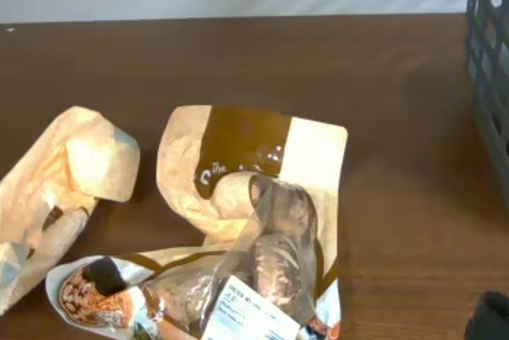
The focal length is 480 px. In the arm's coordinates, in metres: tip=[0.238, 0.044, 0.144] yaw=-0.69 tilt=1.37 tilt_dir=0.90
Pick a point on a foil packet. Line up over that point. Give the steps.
Foil packet: at (82, 172)
Spot straight below the gripper: below the picture
Offset right in the picture ≈ -0.118 m
Offset up in the picture ≈ 0.200 m
Picture right, in the arm's axes = (cos(yaw), sin(yaw)) = (cos(-0.69), sin(-0.69)) = (0.771, -0.637)
Picture up, in the arm's axes = (-sin(yaw), cos(yaw)) = (0.637, 0.771)
Move = offset right × picture right + offset up × picture up = -0.118 × (0.771, -0.637) + 0.200 × (0.637, 0.771) = (0.036, 0.229) m
Target = tip + move = (0.238, 0.044) + (0.036, 0.229) = (0.274, 0.273) m
Distance to move = √(0.036² + 0.229²) = 0.232 m
Lined up already (within 0.02 m)? 0.232 ≥ 0.02, so no
